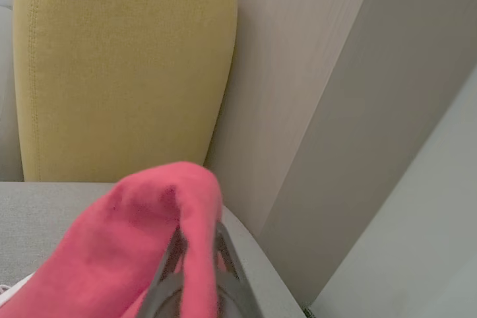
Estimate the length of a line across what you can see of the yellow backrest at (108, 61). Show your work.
Physical size ≈ 30.2 cm
Opposite edges: (14, 61), (230, 61)
Size in pixels = 230 - 14 = 216 px
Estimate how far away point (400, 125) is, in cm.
45.2
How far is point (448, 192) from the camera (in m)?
0.457
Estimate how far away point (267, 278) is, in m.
0.376
